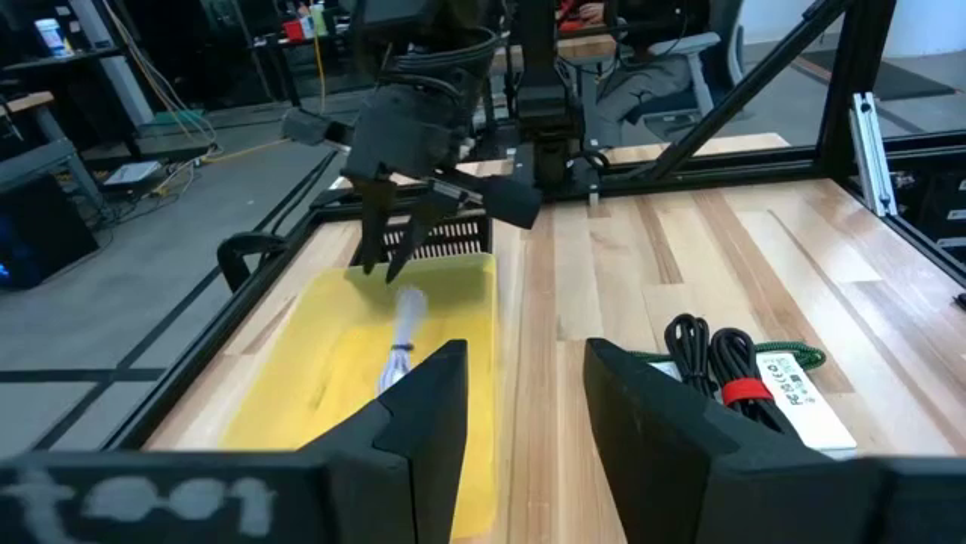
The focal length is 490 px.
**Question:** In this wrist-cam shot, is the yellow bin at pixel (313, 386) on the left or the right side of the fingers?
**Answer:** left

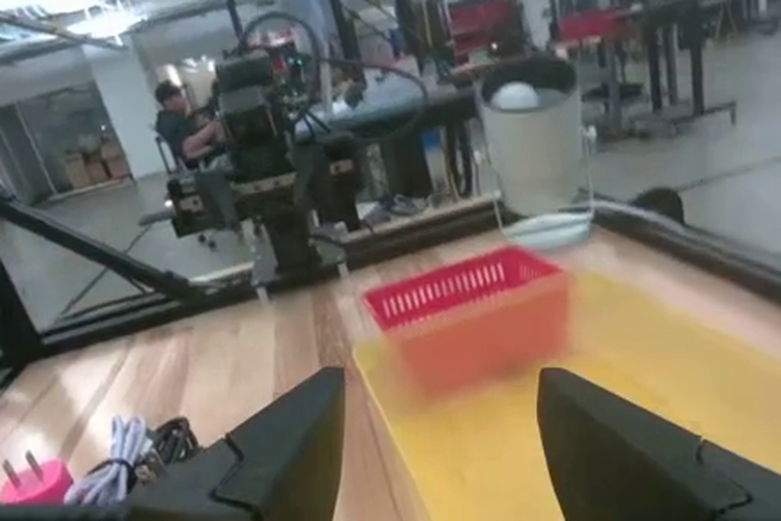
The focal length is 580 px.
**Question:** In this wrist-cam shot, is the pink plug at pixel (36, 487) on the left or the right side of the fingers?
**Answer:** left

